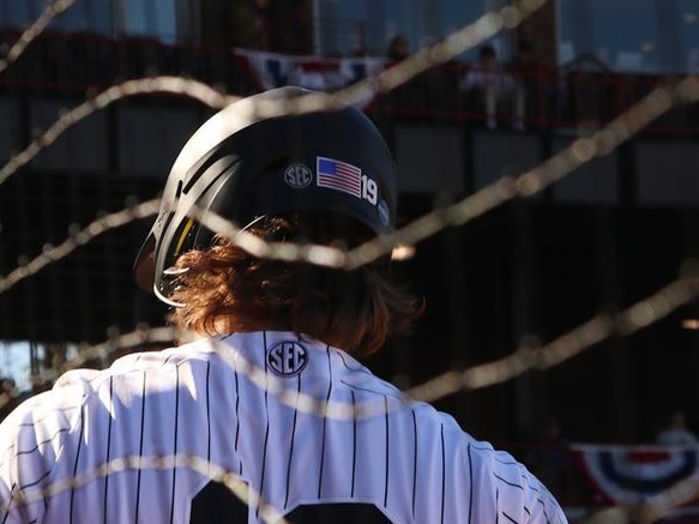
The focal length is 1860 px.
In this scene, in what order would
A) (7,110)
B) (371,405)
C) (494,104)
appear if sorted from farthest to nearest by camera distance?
(494,104), (7,110), (371,405)

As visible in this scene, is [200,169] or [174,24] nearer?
[200,169]

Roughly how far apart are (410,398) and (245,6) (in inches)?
576

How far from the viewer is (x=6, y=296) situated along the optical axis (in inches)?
493

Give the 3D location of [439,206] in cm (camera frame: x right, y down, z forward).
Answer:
(10, -6, 211)

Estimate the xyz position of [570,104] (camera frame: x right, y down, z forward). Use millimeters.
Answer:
(2083, -1483, 17533)

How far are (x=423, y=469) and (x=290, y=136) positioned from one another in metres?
0.46

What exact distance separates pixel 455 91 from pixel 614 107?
1.96m

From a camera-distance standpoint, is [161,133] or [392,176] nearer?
[392,176]

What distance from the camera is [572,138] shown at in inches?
668

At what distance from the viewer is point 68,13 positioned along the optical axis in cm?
1535

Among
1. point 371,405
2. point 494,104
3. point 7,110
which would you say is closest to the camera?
point 371,405

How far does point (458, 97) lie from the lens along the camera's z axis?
1643cm

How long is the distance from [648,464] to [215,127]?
14493 millimetres

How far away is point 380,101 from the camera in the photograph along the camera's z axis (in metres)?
15.6

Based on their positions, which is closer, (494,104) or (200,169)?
(200,169)

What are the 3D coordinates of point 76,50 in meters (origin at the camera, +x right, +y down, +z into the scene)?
(-2.18, -1.68, 14.89)

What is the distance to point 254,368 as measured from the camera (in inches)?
78.7

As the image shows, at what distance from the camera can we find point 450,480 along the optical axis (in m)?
1.98

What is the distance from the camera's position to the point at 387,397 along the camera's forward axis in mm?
2007

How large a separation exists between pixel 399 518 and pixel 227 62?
1412 centimetres

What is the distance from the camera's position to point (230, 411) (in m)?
1.97

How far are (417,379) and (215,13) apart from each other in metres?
5.04
